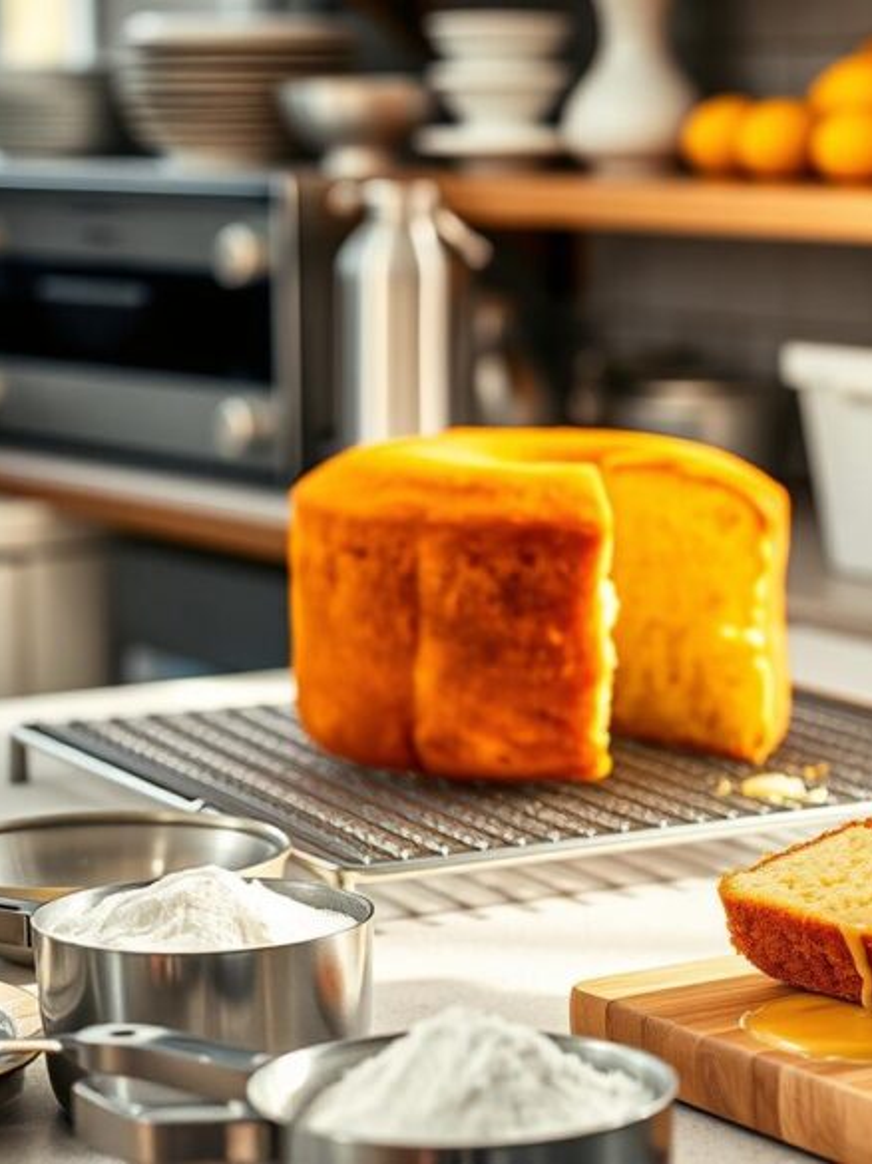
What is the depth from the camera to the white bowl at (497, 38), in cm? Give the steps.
Edges: (426, 34), (570, 34)
Physical size across the view ≈ 10.2 cm
Apparent size = 570 − 426 = 144 px
Focal length ≈ 4380 px
Distance = focal length × physical size ÷ apparent size = 4380 × 10.2 ÷ 144 = 310.2 cm
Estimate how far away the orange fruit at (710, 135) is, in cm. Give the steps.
Edges: (715, 95), (715, 177)
Physical size across the view ≈ 5.3 cm
Apparent size = 177 − 95 = 82 px
Distance = focal length × physical size ÷ apparent size = 4380 × 5.3 ÷ 82 = 283.1 cm
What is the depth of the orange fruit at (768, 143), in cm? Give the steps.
Edges: (772, 98), (772, 179)
Physical size across the view ≈ 5.2 cm
Apparent size = 179 − 98 = 81 px
Distance = focal length × physical size ÷ apparent size = 4380 × 5.2 ÷ 81 = 281.2 cm
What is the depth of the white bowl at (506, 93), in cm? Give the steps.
Edges: (429, 82), (568, 82)
Physical size across the view ≈ 9.9 cm
Apparent size = 568 − 429 = 139 px
Distance = focal length × physical size ÷ apparent size = 4380 × 9.9 ÷ 139 = 312.0 cm
